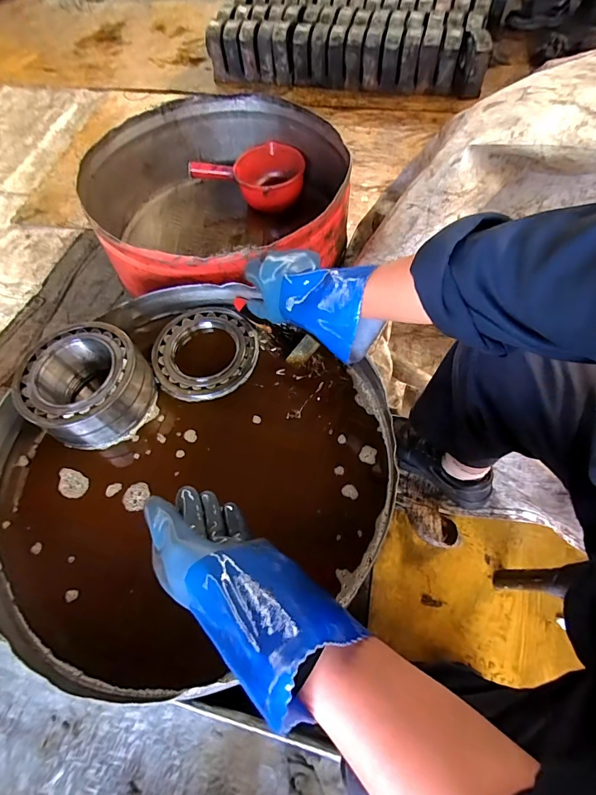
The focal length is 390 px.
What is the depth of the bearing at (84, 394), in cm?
59.7
